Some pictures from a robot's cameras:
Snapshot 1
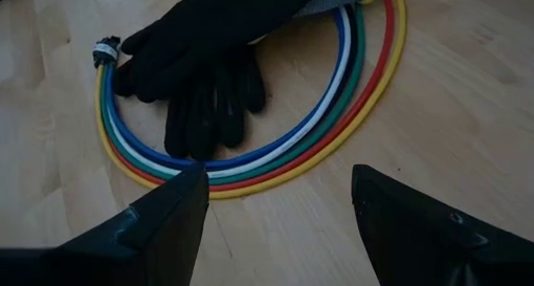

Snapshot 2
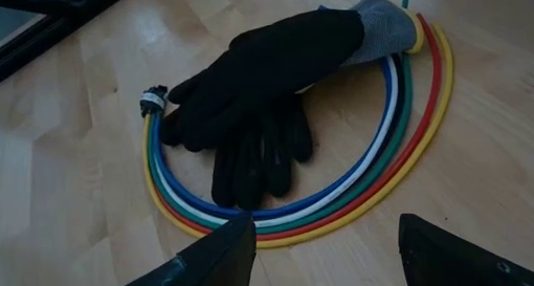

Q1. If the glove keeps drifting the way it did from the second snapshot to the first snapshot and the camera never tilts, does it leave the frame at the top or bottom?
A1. top

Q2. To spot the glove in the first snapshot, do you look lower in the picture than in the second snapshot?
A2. no

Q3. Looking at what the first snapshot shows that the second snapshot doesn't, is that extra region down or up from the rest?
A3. down

